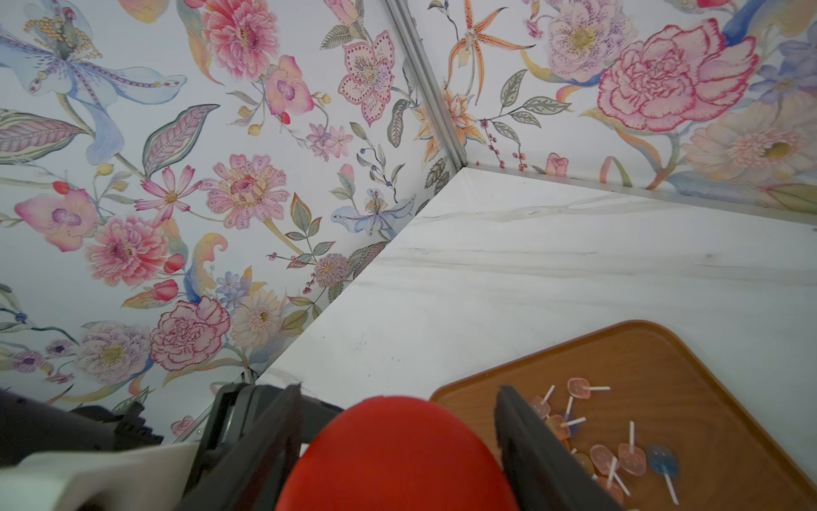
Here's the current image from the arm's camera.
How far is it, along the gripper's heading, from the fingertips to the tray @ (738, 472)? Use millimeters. 75
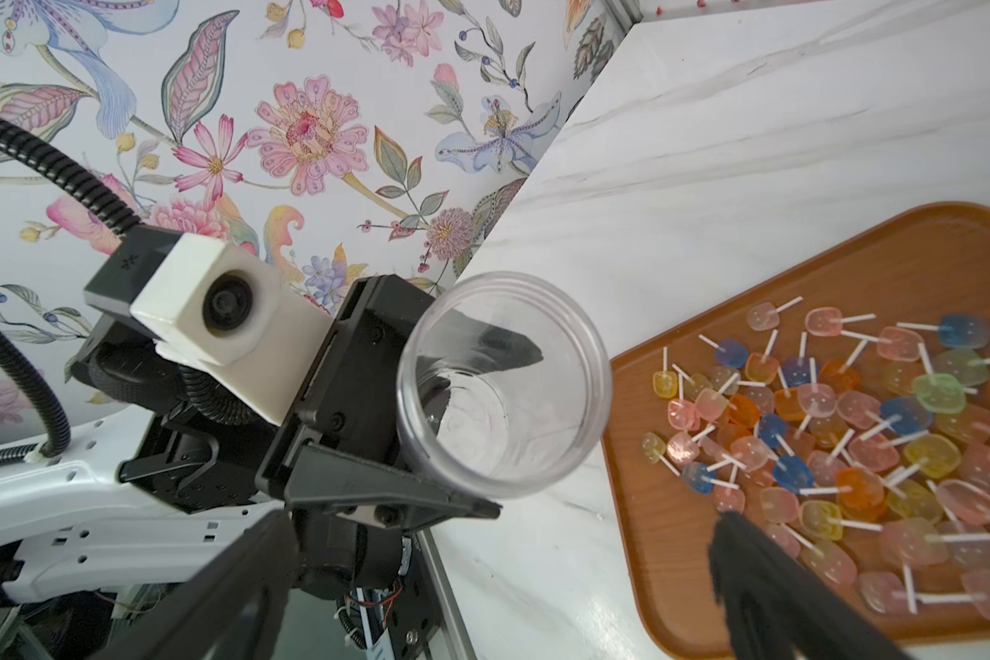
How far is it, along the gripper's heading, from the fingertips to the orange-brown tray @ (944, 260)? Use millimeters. 205
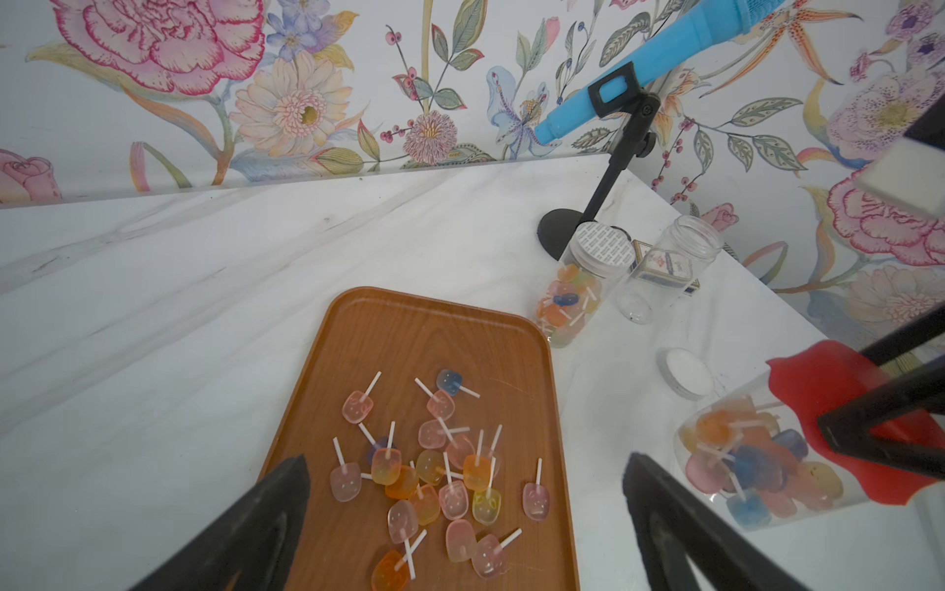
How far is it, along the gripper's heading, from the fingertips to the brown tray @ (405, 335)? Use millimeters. 204
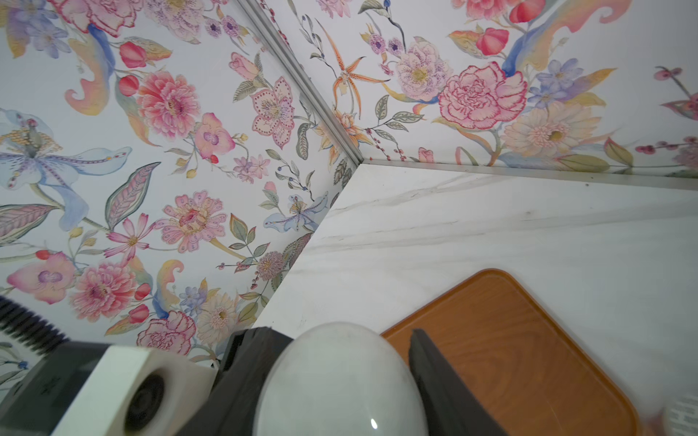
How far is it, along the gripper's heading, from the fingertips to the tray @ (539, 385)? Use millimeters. 123
